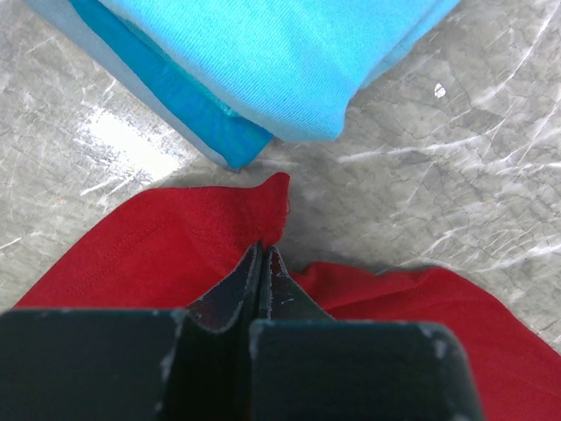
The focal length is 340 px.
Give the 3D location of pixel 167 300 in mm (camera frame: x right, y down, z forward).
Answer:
(-71, 56, 220)

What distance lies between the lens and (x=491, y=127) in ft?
0.641

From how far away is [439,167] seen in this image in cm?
20.1

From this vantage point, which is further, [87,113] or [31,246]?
[31,246]

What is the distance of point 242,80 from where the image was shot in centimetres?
8.7

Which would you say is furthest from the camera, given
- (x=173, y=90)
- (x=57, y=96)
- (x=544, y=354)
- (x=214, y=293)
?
(x=544, y=354)

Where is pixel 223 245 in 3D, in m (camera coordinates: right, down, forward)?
(-0.032, 0.018, 0.193)

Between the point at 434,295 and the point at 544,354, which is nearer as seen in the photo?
the point at 434,295

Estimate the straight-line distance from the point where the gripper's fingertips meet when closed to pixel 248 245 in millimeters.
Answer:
40

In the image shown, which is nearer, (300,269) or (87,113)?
(87,113)

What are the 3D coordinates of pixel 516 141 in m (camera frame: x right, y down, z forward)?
(0.139, -0.042, 0.198)

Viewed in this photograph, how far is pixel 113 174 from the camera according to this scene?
0.195m

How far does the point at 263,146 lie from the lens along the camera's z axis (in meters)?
0.155

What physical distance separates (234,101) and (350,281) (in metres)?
0.149

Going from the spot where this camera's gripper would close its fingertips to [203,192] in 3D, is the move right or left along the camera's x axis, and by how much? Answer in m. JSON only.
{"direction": "left", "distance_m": 0.036}

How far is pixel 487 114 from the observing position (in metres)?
0.193

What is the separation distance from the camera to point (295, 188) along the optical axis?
0.661ft

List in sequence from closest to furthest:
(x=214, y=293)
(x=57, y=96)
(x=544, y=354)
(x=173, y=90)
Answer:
1. (x=214, y=293)
2. (x=173, y=90)
3. (x=57, y=96)
4. (x=544, y=354)

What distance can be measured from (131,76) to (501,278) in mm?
251

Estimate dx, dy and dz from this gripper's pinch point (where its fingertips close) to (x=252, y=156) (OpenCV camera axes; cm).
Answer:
(-0.6, -4.3, 0.9)

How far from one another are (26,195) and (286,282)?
18.0 centimetres

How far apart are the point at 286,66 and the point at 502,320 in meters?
0.235

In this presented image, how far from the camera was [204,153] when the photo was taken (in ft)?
0.608

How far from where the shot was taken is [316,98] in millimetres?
91

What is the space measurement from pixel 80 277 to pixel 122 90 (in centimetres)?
11.5

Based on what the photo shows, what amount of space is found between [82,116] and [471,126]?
21.7 cm

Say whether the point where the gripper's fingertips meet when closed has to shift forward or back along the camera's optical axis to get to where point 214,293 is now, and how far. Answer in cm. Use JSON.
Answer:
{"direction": "back", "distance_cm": 5.8}
